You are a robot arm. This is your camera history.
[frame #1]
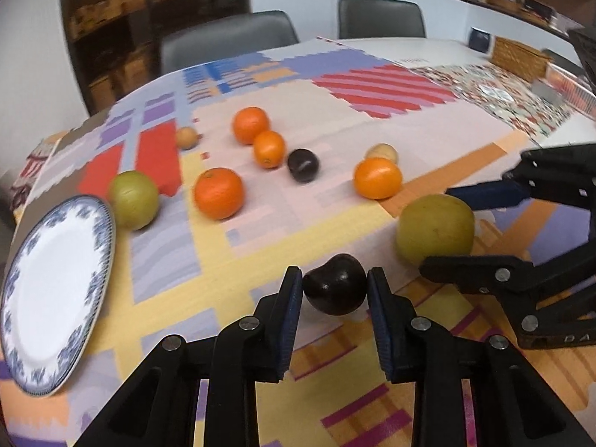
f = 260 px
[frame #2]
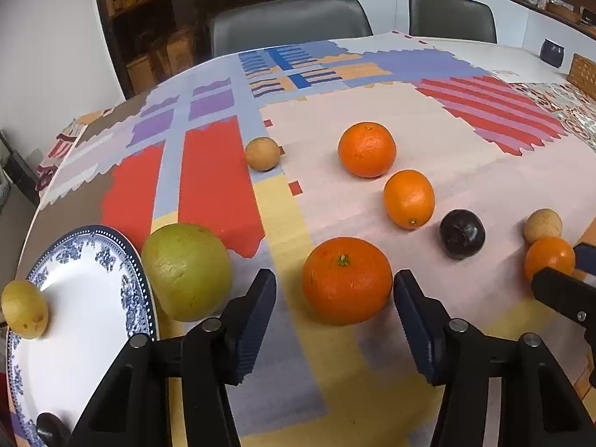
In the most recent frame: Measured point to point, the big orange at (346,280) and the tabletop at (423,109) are 220 mm apart.
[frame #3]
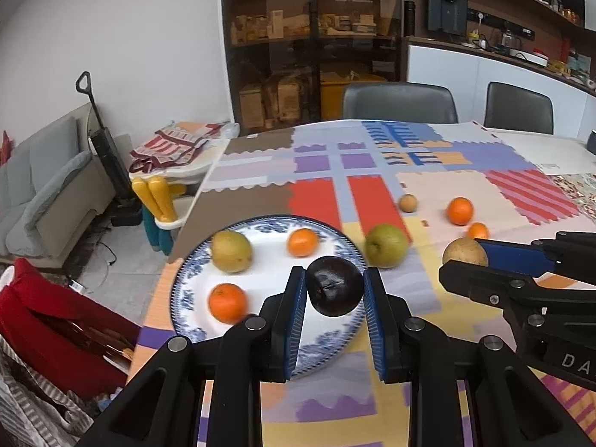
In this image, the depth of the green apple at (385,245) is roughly 265 mm.
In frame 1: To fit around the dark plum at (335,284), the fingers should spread 30 mm.
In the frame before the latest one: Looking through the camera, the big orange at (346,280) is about 102 mm away.
